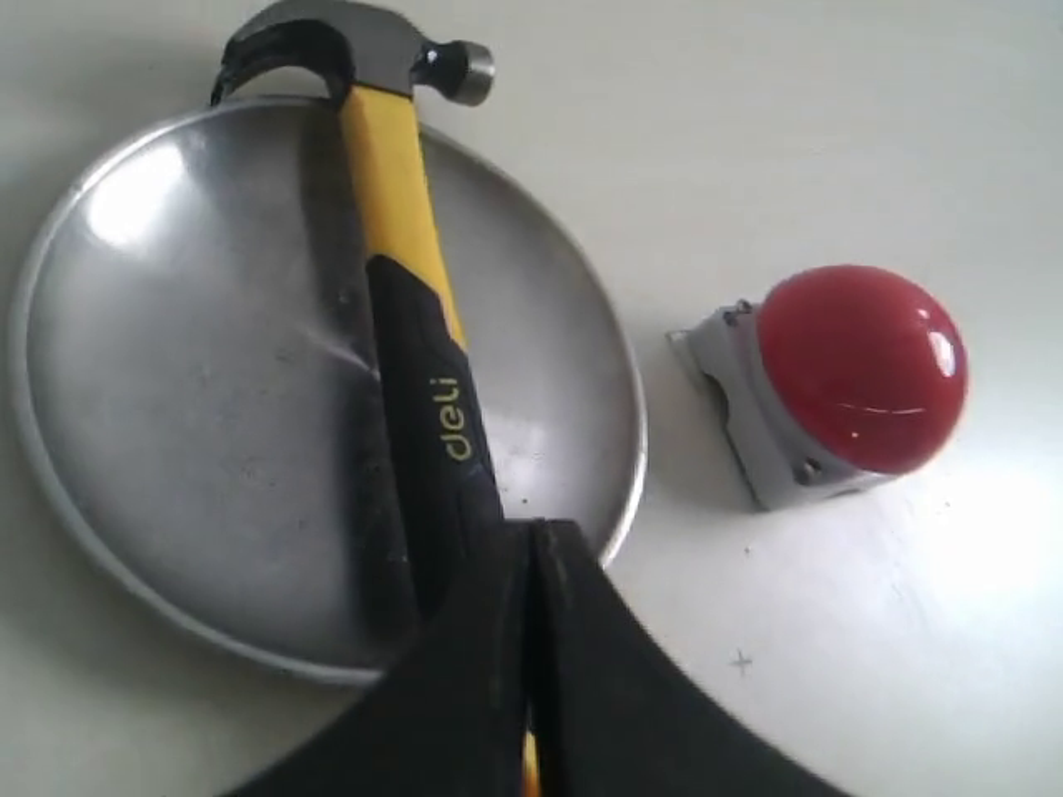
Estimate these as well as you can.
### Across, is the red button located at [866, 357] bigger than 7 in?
no

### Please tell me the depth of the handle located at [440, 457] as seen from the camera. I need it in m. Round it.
0.23 m, roughly.

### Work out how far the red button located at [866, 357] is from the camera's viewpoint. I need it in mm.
It's 306 mm away.

